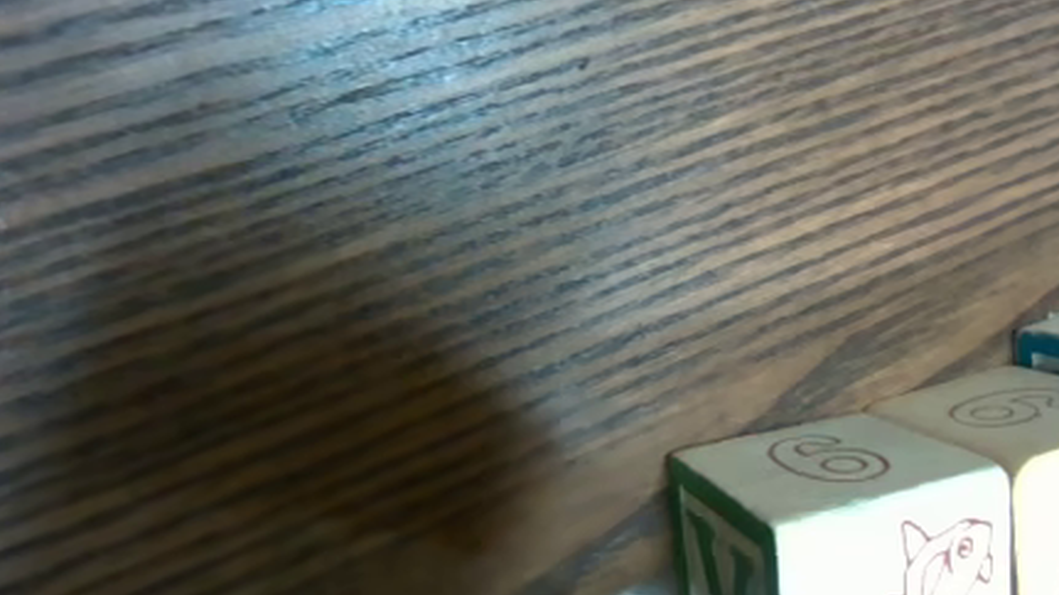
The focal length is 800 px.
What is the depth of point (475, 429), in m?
0.098
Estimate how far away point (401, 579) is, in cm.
9.8
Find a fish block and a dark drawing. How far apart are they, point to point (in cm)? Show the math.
Fish block: pixel (836, 515), depth: about 8.3 cm
Dark drawing: pixel (816, 456), depth: about 9.9 cm
Gap across the image: about 0.5 cm
Depth gap = 9.9 - 8.3 = 1.6 cm
Straight-line distance = sqrt(gap across the image^2 + depth gap^2) = sqrt(0.5^2 + 1.6^2) = 1.7 cm
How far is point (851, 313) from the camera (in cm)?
11.4
